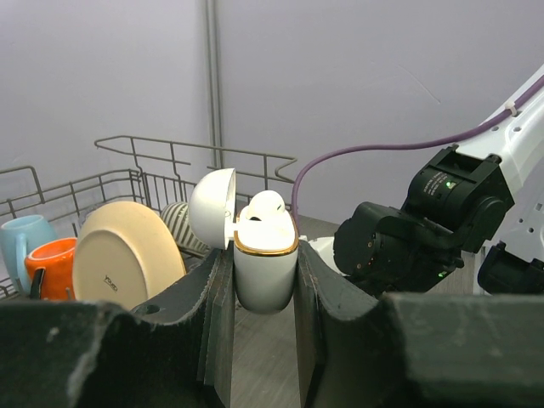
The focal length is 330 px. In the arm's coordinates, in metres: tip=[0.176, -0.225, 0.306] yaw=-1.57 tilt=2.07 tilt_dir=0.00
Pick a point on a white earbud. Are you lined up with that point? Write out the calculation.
White earbud: at (267, 204)
Where the gripper would land if lowered vertically: (265, 246)
Offset right in the picture: about 0.002 m
Offset up in the picture: about -0.007 m (measured parallel to the ground, though from here the point appears above the landing spot)
Picture right, in the arm's axes = (cos(yaw), sin(yaw)) = (cos(-1.57), sin(-1.57)) = (0.001, -1.000)
Picture up, in the arm's axes = (-sin(yaw), cos(yaw)) = (1.000, 0.001)
Move = offset right * picture right + offset up * picture up = 0.002 * (0.001, -1.000) + (-0.007) * (1.000, 0.001) = (-0.007, -0.002) m
Goal = tip + move = (0.176, -0.225) + (-0.007, -0.002) = (0.169, -0.227) m
Distance to move = sqrt((-0.007)^2 + (-0.002)^2) = 0.007 m
Lined up (within 0.02 m)? 0.007 < 0.02, so yes
